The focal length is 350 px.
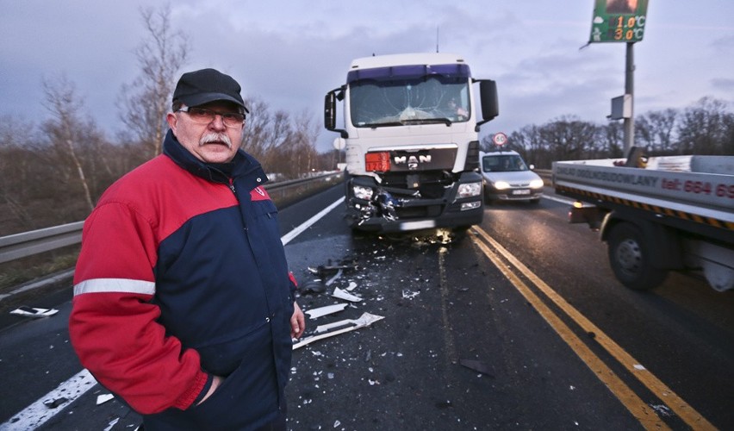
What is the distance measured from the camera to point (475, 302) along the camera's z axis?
13.1ft

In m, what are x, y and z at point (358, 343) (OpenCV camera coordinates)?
(-0.08, 1.19, 3.22)

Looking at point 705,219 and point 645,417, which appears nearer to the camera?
point 645,417

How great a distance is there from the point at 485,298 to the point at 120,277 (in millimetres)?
3814

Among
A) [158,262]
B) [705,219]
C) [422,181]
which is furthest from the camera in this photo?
[422,181]

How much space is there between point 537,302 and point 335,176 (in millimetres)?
32319

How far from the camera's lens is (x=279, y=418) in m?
1.58

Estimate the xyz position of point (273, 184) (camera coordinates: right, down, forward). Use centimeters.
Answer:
(-372, -125, 1382)

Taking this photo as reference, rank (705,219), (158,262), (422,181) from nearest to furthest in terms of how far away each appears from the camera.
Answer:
(158,262) → (705,219) → (422,181)

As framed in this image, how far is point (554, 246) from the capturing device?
6.33m

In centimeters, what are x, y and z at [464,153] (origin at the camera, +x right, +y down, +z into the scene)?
(170, -109, 605)

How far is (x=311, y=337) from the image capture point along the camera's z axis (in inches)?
131

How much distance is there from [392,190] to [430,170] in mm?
741

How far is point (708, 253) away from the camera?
3.39 m

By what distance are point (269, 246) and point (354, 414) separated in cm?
148

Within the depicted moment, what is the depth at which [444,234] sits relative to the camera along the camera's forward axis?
7.38m

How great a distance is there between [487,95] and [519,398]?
543 centimetres

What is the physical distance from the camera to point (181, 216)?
124cm

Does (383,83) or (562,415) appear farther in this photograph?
(383,83)

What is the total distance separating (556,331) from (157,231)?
345 cm

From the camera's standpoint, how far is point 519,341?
316 centimetres

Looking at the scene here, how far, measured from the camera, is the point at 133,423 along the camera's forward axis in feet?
7.52

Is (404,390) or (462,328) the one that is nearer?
(404,390)
